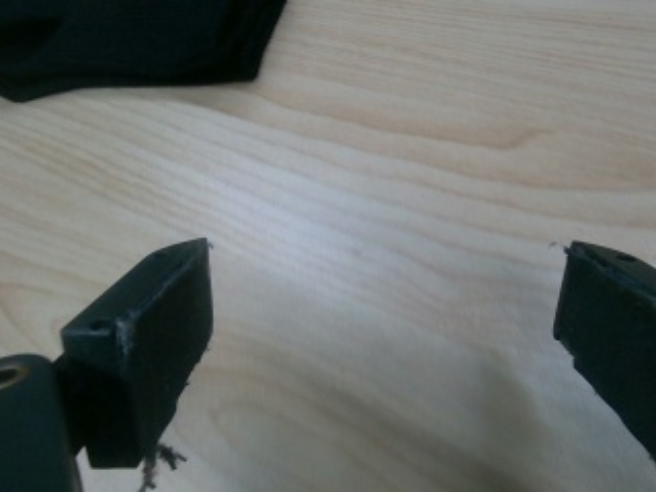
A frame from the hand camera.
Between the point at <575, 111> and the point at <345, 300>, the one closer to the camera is the point at <345, 300>.
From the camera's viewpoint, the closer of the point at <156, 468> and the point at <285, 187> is the point at <156, 468>.
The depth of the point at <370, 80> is 18cm.
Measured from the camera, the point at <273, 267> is 15cm away.
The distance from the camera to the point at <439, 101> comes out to 17cm.
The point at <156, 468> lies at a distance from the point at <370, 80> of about 16cm.
